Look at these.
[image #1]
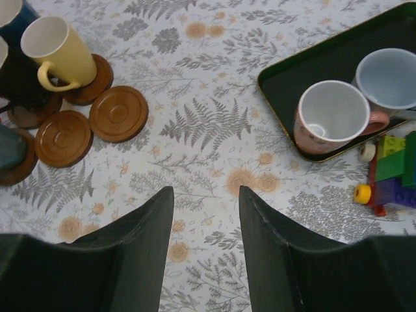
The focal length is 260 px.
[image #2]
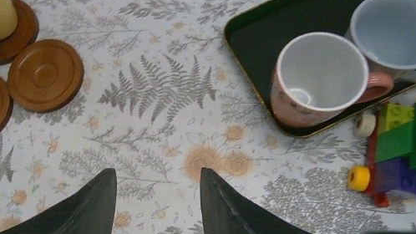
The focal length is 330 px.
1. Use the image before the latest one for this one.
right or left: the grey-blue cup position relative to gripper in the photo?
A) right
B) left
A
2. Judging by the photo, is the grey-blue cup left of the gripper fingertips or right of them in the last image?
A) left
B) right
B
